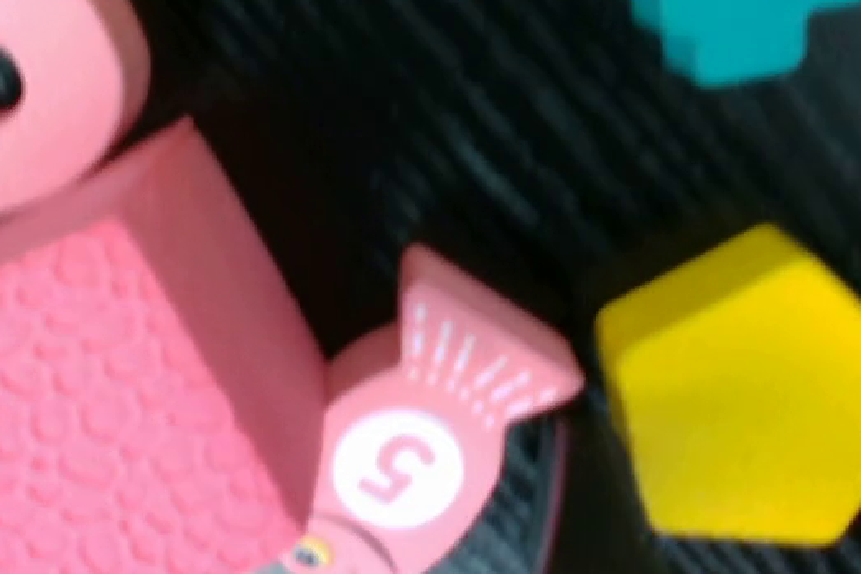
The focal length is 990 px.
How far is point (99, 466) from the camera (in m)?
0.09
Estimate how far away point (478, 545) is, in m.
0.14
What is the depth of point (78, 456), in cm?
9.0
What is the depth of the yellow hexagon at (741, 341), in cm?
12.0
